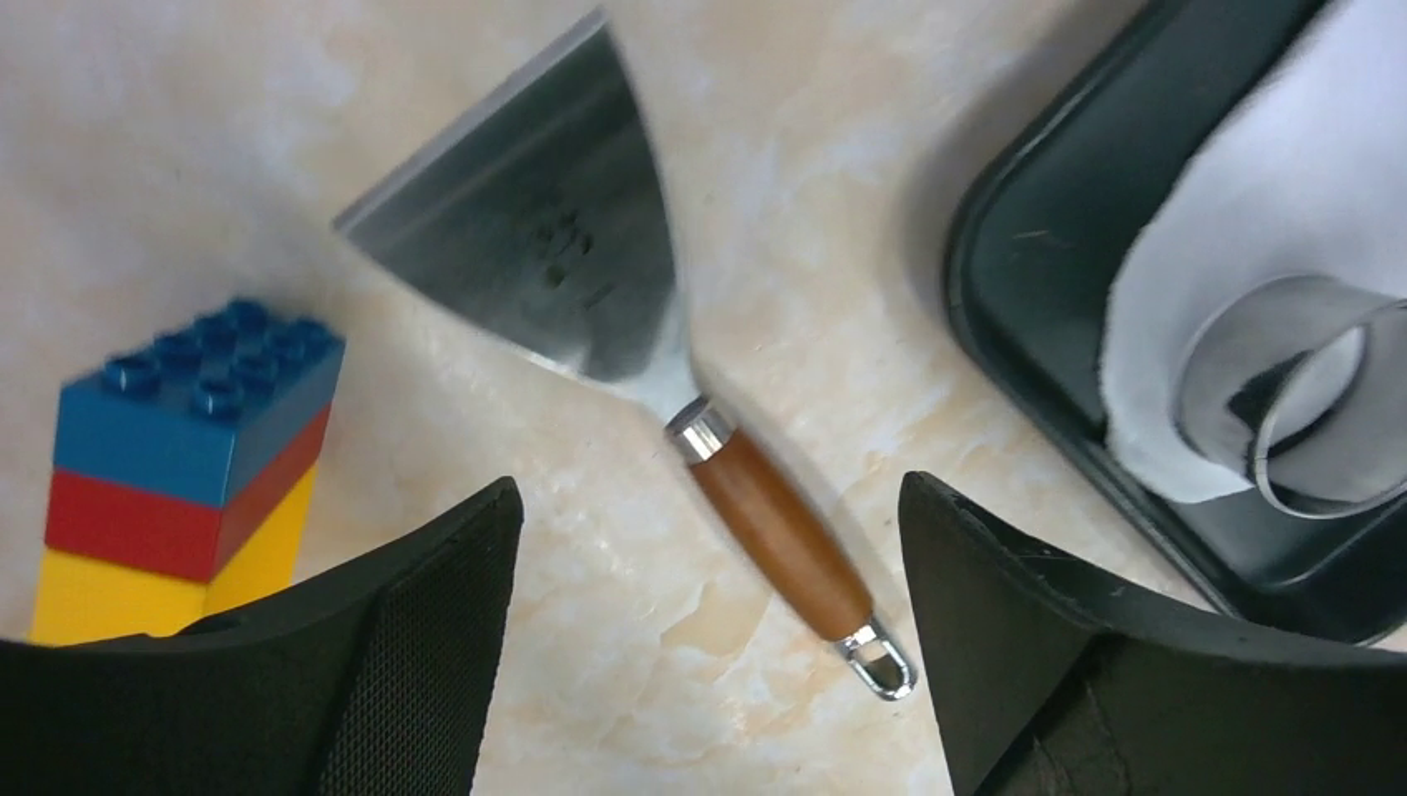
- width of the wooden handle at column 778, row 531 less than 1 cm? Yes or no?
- no
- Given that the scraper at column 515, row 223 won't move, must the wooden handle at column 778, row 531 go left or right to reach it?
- left
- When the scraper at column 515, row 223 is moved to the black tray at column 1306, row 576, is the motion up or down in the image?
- down
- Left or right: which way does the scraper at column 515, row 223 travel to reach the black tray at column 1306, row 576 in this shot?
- right
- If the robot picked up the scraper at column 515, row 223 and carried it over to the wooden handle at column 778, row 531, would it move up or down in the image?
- down
